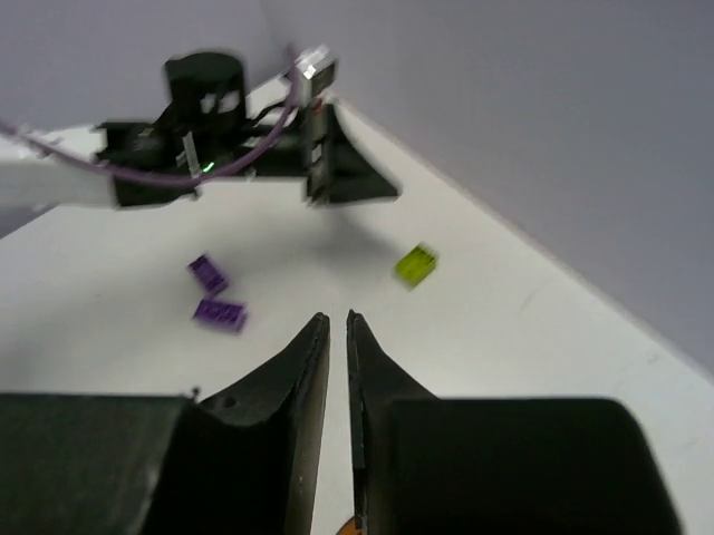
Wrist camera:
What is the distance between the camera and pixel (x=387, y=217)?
602 mm
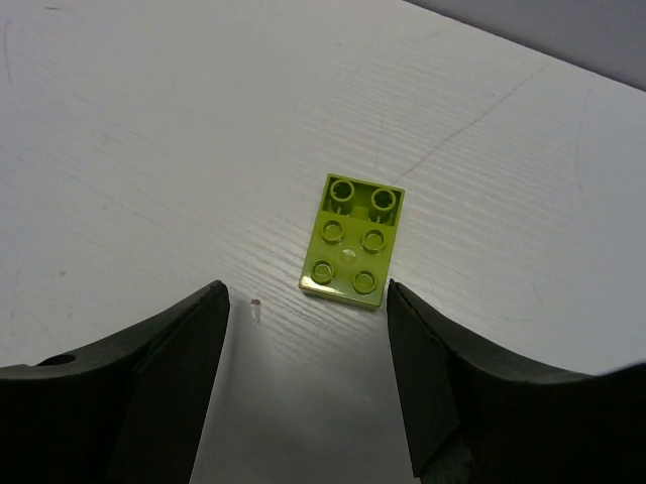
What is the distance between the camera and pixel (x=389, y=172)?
177 mm
